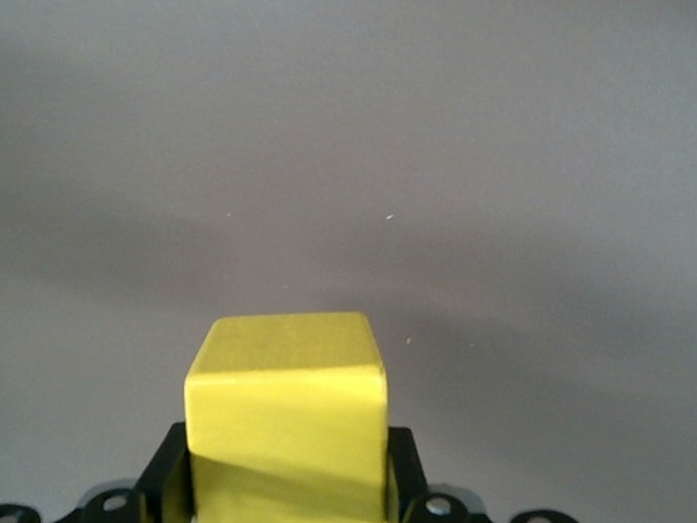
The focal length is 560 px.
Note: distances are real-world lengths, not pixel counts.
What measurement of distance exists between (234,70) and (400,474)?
0.762 feet

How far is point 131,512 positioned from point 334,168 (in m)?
0.221

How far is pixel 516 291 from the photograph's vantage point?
321mm

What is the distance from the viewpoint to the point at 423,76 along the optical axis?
0.289 metres

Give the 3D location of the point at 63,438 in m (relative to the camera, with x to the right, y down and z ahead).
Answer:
(-0.187, 0.116, 0.361)

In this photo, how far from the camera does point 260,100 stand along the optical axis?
29.6 cm

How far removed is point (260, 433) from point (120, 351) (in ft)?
0.761

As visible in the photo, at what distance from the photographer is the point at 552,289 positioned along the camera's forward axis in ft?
1.049

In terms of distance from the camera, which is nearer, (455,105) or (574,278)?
(455,105)

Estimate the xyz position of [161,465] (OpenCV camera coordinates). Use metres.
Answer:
(-0.044, 0.048, 0.132)

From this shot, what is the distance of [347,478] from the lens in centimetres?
14.5

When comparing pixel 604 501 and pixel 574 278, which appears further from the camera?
pixel 604 501

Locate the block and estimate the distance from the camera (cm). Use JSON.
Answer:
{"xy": [287, 426], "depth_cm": 14.2}

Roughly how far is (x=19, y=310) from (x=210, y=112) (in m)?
0.173

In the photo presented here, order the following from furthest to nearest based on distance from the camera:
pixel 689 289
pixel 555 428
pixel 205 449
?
pixel 555 428, pixel 689 289, pixel 205 449

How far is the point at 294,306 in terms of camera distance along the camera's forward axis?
0.328 meters

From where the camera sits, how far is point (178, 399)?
0.349 meters

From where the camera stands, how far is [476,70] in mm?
288
